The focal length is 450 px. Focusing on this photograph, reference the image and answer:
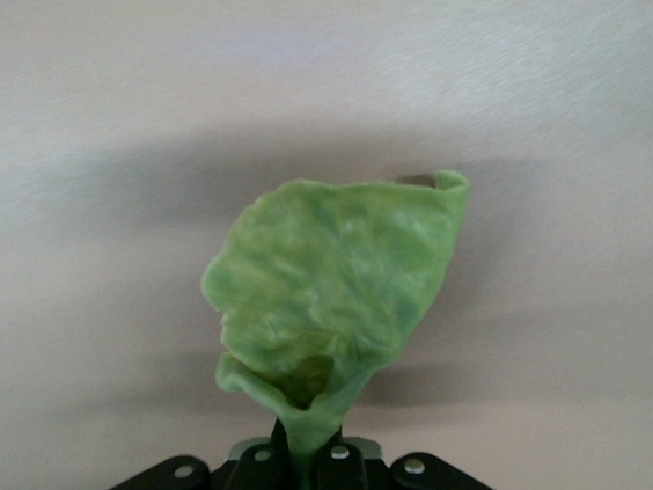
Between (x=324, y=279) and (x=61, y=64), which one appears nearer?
(x=324, y=279)

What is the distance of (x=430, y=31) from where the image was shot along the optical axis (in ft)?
0.44

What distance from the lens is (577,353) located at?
0.16 meters

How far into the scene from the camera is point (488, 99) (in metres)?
0.14

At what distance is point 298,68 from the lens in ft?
0.47

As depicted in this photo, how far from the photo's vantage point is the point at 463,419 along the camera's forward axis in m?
0.17

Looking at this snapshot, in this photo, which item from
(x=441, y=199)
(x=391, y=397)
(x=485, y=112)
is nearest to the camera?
(x=441, y=199)

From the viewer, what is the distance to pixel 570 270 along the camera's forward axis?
149mm

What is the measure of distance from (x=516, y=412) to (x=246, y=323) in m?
0.11

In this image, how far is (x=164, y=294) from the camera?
0.17 m

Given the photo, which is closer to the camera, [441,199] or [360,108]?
[441,199]

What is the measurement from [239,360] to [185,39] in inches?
4.03

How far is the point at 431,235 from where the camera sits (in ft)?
0.38

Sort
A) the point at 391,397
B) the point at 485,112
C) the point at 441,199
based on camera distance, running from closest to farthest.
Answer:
the point at 441,199, the point at 485,112, the point at 391,397

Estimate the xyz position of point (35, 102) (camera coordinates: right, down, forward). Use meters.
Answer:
(-0.100, -0.049, 0.158)

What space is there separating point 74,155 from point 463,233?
0.14 meters

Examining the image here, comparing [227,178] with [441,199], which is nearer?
[441,199]

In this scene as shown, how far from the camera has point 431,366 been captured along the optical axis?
165 mm

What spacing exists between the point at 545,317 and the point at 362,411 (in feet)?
0.25

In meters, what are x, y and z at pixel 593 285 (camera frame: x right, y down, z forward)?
(0.091, 0.014, 0.149)

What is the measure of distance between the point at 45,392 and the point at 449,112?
0.20 metres

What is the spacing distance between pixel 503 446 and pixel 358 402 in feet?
0.19

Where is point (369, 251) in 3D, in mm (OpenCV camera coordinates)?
(11, 2, 115)
